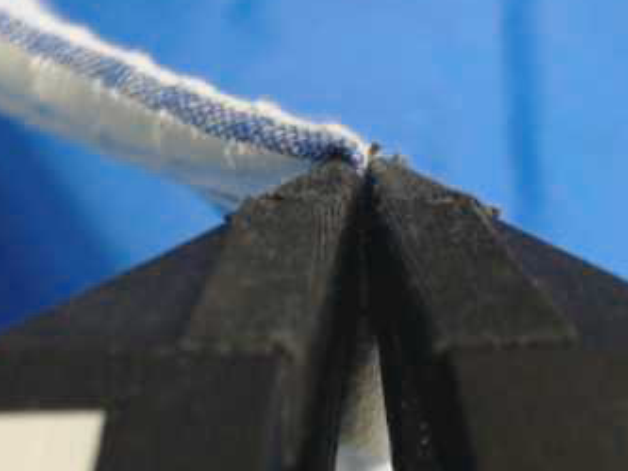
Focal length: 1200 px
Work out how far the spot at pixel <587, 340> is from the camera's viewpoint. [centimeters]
approximately 8.1 cm
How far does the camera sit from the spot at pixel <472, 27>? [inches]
approximately 16.1 in
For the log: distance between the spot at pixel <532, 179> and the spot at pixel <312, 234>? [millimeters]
approximately 283 mm
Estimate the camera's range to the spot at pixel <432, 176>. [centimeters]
approximately 38.2 cm
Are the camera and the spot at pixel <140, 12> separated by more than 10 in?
yes
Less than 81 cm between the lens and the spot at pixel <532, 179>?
yes
